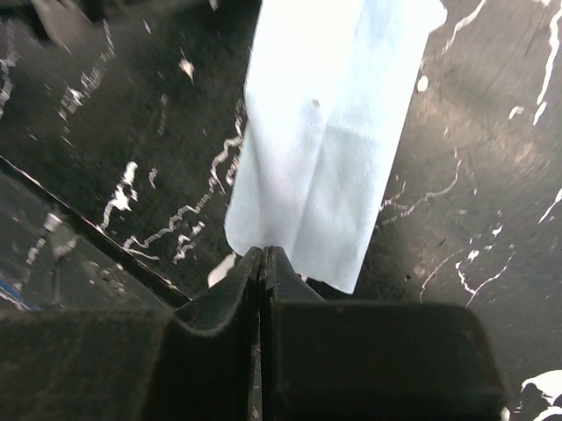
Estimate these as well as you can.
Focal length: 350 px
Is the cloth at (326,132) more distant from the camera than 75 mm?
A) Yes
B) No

A

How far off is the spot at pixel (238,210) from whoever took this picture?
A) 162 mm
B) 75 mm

A

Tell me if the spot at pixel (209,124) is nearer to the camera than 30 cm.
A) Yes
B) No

A

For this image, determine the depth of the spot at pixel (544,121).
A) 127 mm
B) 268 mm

A

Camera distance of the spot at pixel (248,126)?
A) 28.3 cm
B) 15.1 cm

B

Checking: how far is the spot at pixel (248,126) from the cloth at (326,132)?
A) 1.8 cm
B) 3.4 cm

B

